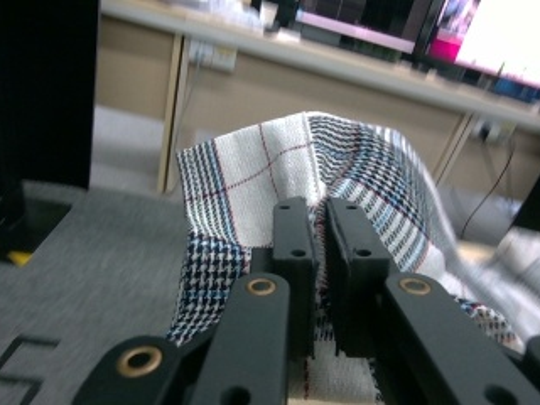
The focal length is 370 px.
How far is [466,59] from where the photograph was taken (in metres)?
1.733

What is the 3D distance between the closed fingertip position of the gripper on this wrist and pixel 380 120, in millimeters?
1497

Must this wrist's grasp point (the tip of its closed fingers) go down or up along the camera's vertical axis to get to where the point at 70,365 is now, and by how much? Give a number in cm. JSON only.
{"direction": "down", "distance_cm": 37.6}

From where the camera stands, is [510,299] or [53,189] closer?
[510,299]

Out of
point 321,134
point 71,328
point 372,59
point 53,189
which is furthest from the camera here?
point 372,59

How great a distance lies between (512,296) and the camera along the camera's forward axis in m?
0.330

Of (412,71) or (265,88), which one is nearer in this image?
(265,88)

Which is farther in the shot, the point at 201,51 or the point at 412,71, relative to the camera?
the point at 412,71

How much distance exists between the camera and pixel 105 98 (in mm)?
1462

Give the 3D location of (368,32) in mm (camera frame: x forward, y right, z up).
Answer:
(1716, 471, 807)

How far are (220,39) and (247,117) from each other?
30.6cm

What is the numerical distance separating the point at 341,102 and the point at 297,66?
22.6cm

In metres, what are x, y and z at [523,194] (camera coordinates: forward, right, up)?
(1.683, 1.211, 0.037)

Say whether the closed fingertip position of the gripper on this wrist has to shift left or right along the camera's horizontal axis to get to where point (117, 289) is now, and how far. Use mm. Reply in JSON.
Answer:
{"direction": "left", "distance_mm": 469}

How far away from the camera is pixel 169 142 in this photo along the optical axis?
153.5 centimetres

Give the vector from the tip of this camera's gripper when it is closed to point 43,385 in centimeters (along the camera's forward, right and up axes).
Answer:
(70.8, -51.4, -39.7)

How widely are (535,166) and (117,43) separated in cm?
183.3

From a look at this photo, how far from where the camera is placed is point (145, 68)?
140.1 cm

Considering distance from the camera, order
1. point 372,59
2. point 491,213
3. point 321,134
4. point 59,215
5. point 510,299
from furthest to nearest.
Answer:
point 491,213 > point 372,59 > point 59,215 > point 510,299 > point 321,134

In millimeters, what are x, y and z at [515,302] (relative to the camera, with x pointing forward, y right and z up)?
(323, 224, -92)

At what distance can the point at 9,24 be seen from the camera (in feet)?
3.116

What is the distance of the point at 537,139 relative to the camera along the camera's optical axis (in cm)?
153.4

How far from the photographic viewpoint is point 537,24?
159.7cm

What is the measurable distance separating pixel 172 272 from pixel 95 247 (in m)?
0.276

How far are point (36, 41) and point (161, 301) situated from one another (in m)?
0.786

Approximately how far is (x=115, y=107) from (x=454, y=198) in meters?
1.994

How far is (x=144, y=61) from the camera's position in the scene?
138.7 centimetres
